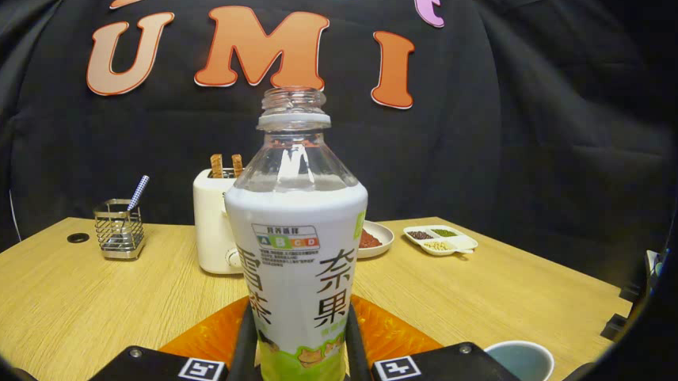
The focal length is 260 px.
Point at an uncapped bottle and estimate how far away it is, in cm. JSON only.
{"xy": [299, 273], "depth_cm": 8.8}
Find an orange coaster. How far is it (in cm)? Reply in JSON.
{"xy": [393, 333], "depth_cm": 9.2}
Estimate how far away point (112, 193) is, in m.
0.560
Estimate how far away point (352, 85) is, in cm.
63.8
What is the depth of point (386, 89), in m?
0.666
